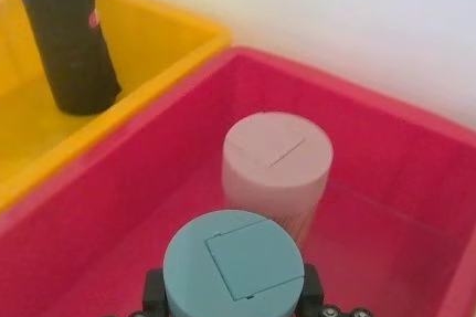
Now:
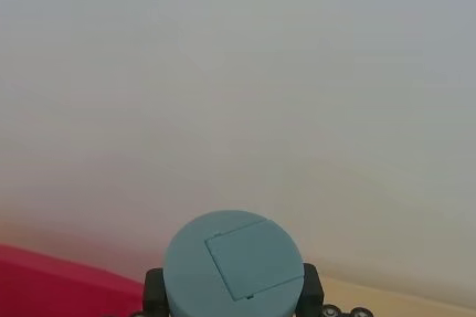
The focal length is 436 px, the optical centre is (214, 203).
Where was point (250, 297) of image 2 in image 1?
moved
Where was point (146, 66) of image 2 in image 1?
out of view
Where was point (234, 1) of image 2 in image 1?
out of view
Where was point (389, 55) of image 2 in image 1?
out of view
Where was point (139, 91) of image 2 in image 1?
out of view
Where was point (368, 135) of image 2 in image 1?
out of view
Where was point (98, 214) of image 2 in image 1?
[413, 49]
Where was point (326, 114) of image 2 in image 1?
out of view
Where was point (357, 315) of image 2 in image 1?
on the gripper
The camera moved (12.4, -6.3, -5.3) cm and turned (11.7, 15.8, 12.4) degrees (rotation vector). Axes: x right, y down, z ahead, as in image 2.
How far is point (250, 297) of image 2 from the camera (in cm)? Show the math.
Same point in image 1: it moved, so can't triangulate
Depth ≈ 14.8 cm
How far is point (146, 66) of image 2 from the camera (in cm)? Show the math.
Same point in image 1: out of view, so can't triangulate
Depth ≈ 27.1 cm
